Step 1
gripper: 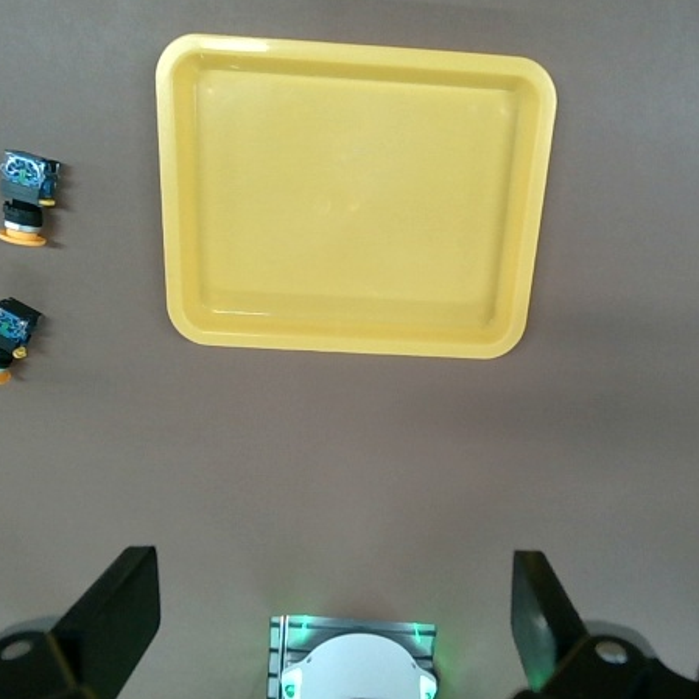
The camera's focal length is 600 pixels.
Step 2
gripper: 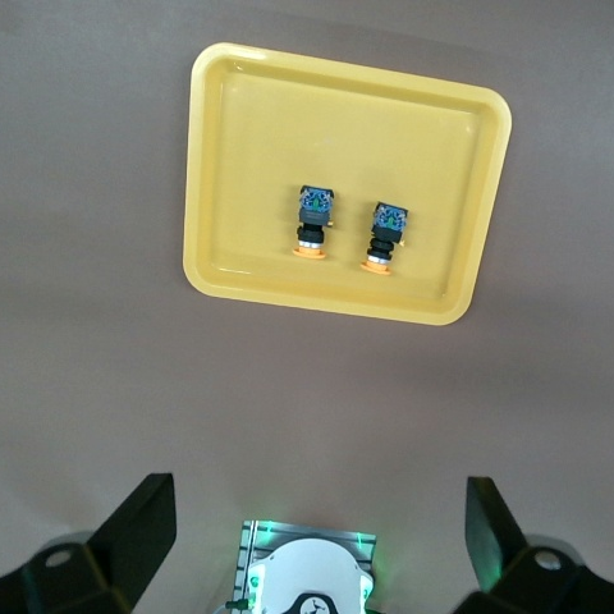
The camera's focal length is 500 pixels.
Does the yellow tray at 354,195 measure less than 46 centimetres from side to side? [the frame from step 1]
yep
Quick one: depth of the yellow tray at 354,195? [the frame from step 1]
55.2 centimetres
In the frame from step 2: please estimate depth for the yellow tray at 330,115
53.6 centimetres
